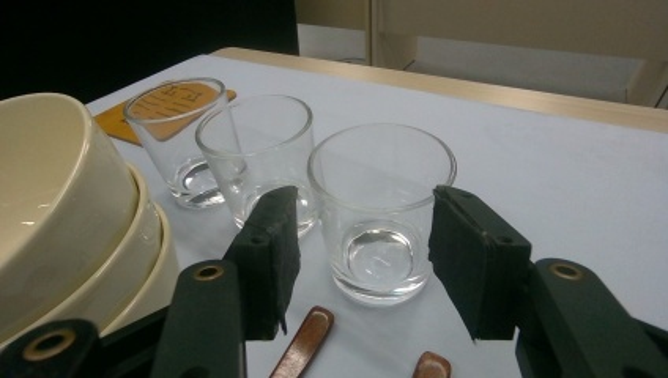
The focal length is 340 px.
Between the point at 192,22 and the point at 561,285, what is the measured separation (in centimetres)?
127.7

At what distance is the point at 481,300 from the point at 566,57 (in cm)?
260.8

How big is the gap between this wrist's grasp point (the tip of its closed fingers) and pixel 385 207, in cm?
11.9

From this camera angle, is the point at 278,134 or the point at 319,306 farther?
the point at 278,134

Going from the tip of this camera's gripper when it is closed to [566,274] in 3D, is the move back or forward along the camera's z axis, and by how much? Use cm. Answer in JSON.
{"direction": "back", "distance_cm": 4.6}

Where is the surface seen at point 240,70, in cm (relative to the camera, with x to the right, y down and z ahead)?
(-14.3, -18.2, 52.2)

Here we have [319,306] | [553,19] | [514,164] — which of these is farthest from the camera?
[553,19]

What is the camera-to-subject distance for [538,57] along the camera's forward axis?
6.999ft

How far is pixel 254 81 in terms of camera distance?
0.485 metres

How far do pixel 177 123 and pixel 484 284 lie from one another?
0.220m

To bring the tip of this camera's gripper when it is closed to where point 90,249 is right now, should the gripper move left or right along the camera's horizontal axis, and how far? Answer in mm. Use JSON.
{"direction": "left", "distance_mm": 97}

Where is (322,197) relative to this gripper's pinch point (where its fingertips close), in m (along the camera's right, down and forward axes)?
(-0.014, -0.003, 0.047)

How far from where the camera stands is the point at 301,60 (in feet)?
1.908

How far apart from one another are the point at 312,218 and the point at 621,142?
290mm

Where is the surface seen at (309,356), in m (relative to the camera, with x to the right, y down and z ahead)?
(-0.013, 0.087, 0.178)

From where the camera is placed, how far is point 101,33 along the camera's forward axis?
87.9 centimetres

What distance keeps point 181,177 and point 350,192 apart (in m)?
0.134

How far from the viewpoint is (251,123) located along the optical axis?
0.813 ft

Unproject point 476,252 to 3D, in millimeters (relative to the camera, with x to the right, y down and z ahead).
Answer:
(31, 14, 74)

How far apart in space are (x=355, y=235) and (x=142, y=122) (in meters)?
0.169

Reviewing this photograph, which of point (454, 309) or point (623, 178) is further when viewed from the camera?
point (623, 178)

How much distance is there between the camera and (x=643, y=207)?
0.248 m

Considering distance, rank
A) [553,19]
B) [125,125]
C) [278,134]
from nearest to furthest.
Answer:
[278,134] → [125,125] → [553,19]

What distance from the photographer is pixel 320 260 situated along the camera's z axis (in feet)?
0.766

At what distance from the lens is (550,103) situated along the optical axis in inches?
16.20

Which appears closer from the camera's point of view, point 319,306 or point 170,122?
point 319,306

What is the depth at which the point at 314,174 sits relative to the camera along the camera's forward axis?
0.174 meters
